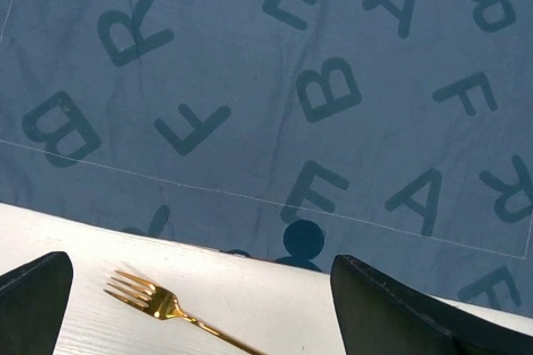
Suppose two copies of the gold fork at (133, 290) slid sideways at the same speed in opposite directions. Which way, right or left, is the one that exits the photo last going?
right

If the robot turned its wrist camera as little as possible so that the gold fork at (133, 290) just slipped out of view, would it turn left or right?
right

